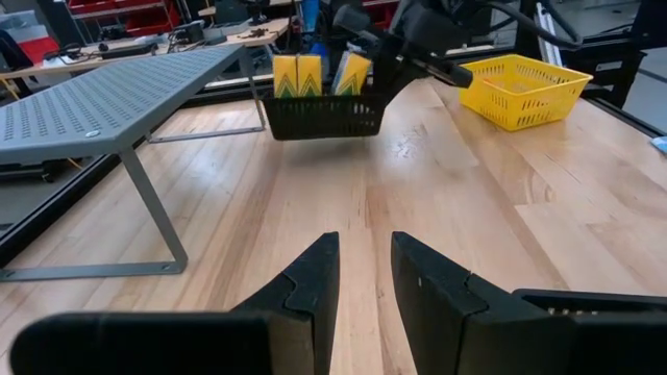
From the current fingertip position, the yellow-and-green crayon box located at 286,82 is reached by moving 7.0cm to the left, 3.9cm up and 31.7cm forward.
